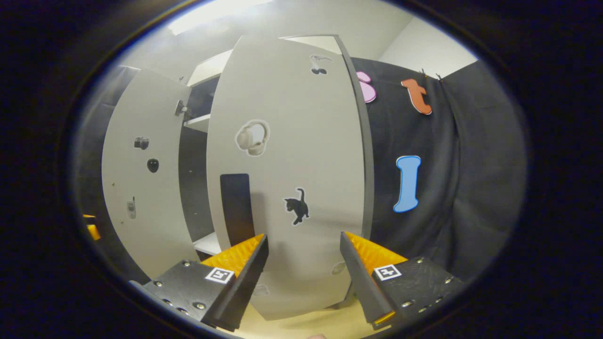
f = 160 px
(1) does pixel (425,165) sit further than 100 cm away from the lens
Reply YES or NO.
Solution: NO.
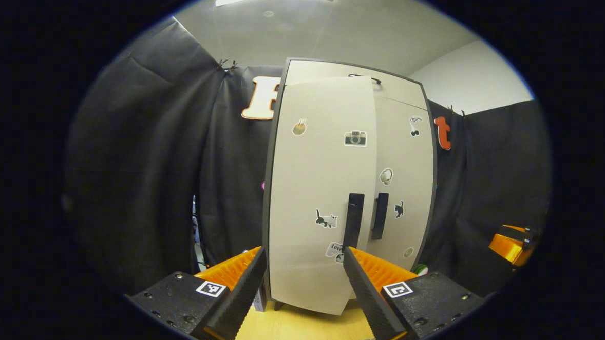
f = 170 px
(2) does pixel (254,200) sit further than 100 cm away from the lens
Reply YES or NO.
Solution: NO.
